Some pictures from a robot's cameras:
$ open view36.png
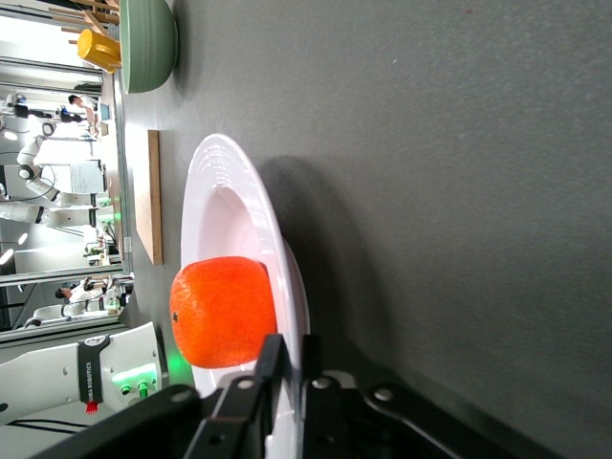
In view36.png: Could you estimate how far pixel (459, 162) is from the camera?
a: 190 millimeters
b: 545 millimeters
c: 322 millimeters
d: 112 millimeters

d: 112 millimeters

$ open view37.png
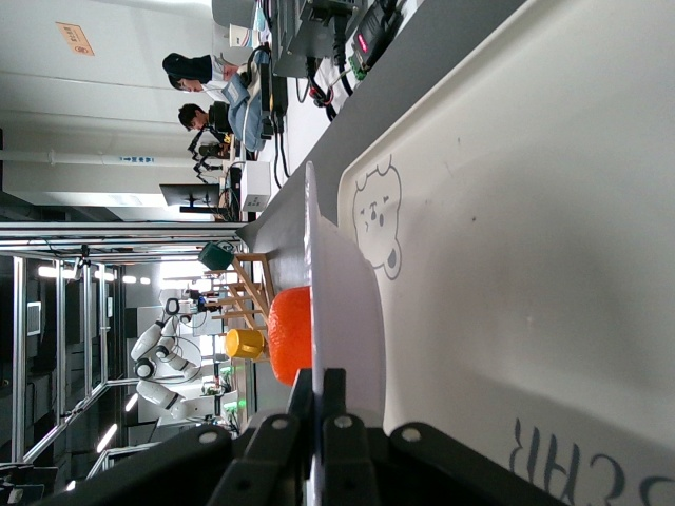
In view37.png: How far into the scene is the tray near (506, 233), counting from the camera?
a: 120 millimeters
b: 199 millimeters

b: 199 millimeters

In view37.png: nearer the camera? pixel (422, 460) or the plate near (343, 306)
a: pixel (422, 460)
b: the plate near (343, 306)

a: pixel (422, 460)

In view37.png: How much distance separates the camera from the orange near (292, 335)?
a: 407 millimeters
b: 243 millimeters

b: 243 millimeters

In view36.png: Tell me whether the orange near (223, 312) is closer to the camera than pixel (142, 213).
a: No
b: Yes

b: Yes

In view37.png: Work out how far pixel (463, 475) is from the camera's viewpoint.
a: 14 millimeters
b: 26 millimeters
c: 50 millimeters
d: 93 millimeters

d: 93 millimeters

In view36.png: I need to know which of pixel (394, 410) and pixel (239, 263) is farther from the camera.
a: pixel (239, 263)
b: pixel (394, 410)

a: pixel (239, 263)

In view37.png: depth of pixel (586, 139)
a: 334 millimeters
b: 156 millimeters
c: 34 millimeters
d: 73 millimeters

b: 156 millimeters

